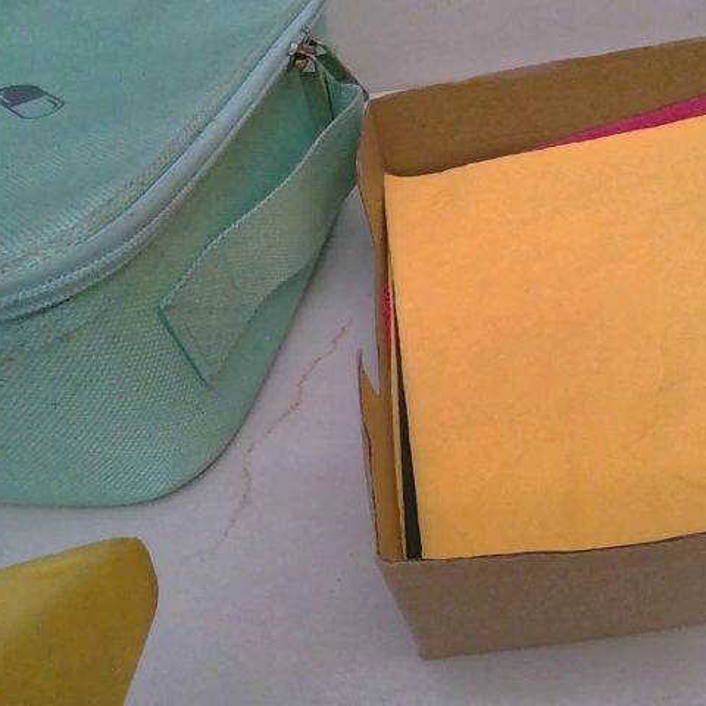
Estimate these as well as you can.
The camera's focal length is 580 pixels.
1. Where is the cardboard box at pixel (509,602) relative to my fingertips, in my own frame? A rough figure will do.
right 15 mm, down 26 mm and forward 16 mm
